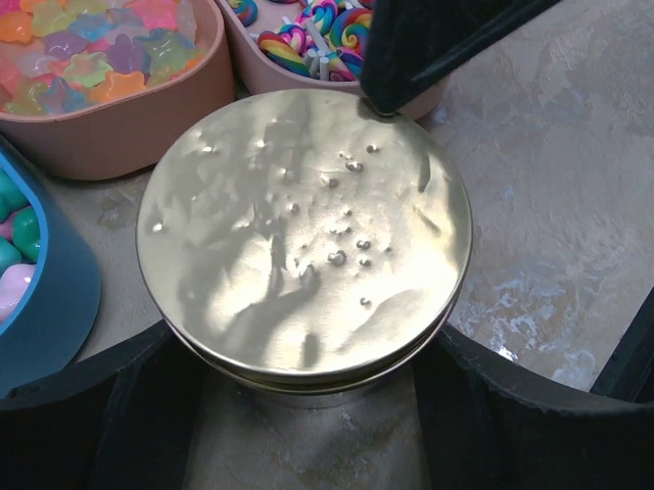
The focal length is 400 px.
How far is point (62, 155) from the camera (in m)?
0.152
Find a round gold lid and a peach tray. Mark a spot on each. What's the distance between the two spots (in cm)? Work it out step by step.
Round gold lid: pixel (305, 224), depth ≈ 9.3 cm
Peach tray: pixel (107, 140), depth ≈ 15.2 cm
Gap across the image ≈ 8.8 cm
Depth gap = 15.2 − 9.3 = 5.9 cm
Total distance = √(gap across the image² + depth gap²) = √(8.8² + 5.9²) = 10.6 cm
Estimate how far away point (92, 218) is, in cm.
16.8
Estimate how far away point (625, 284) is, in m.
0.166
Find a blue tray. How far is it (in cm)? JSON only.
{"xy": [48, 326], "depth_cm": 11.7}
